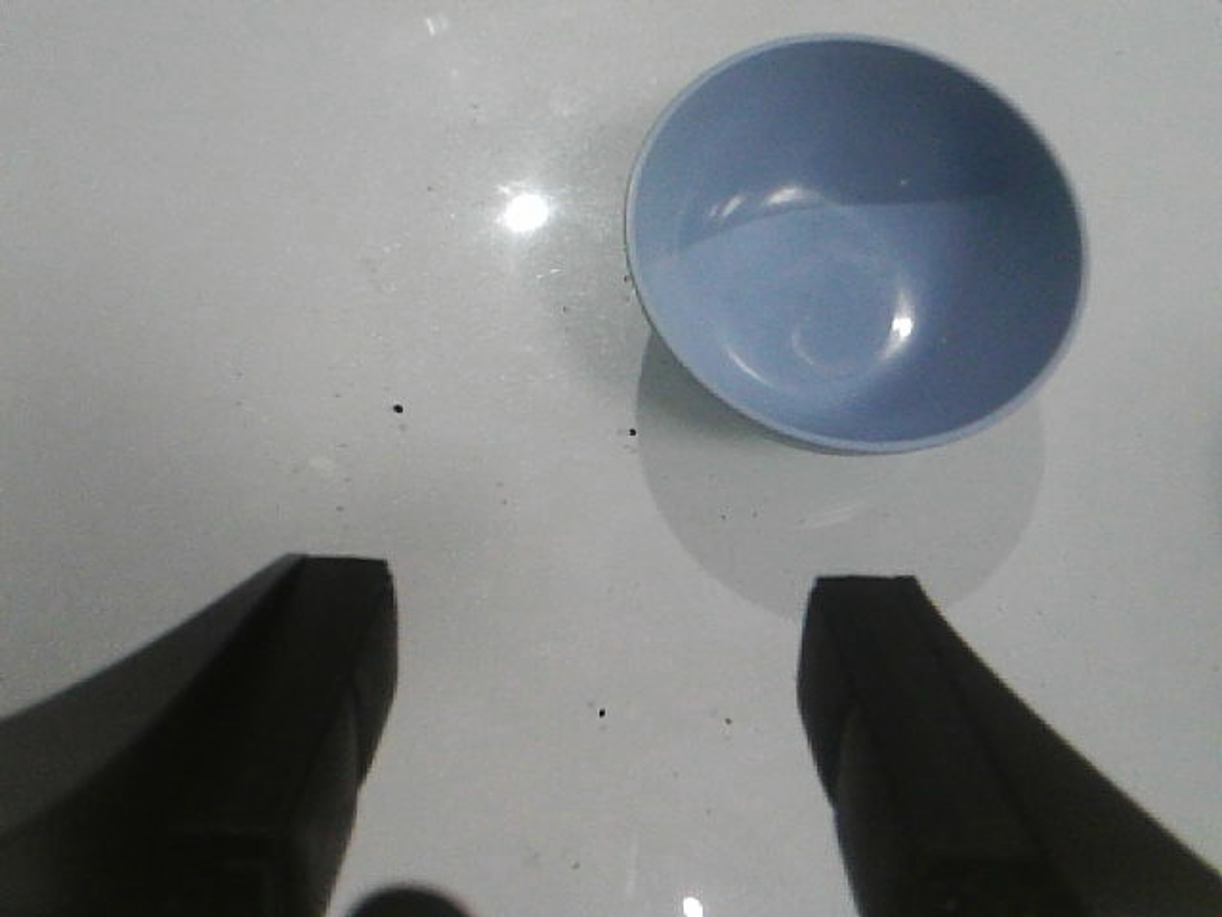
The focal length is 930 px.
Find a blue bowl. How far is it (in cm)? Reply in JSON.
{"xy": [854, 234], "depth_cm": 33.3}
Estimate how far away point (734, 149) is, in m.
0.320
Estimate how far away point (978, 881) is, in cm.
7.1
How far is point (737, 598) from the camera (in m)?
0.296
